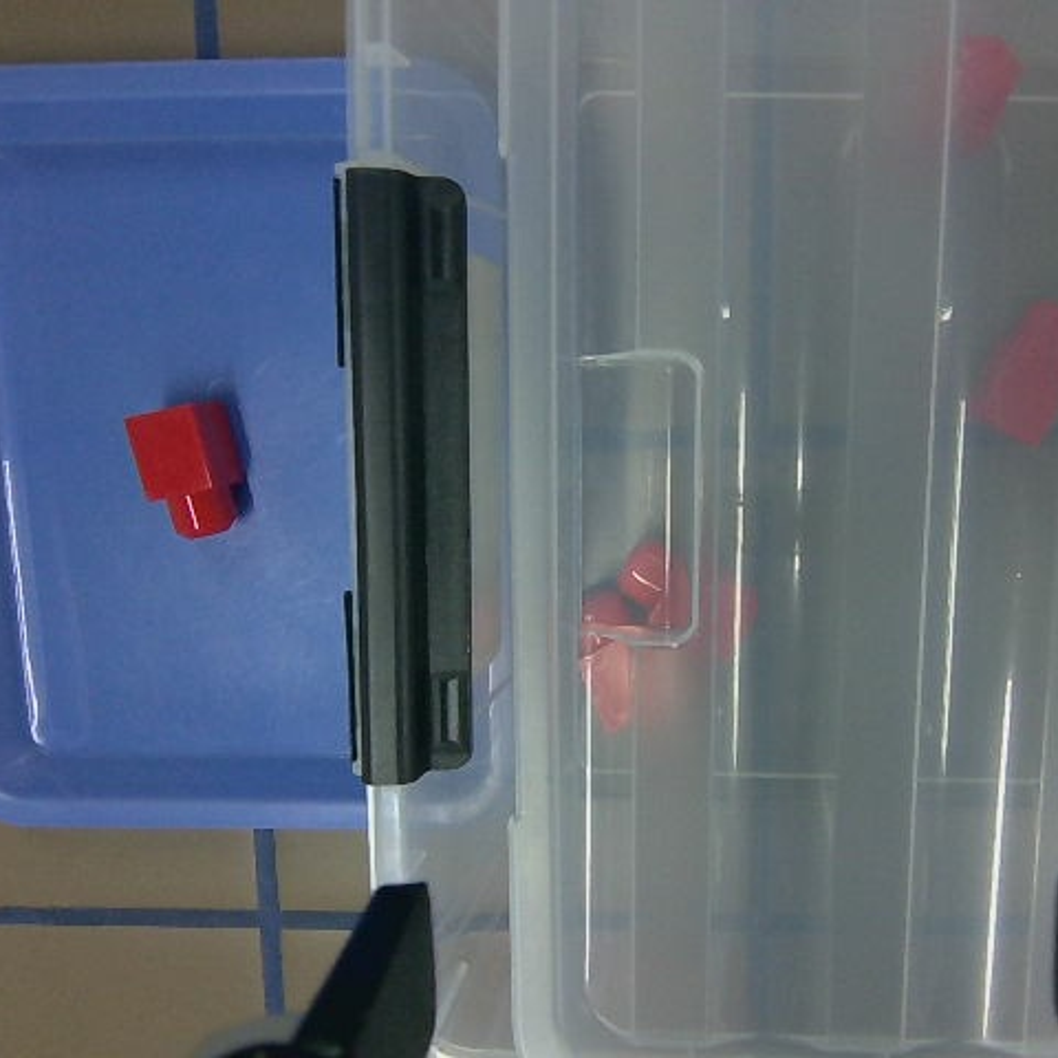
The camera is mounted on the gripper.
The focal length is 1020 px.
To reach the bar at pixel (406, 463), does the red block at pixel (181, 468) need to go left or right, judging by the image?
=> right
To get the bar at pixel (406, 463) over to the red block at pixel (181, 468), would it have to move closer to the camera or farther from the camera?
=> farther
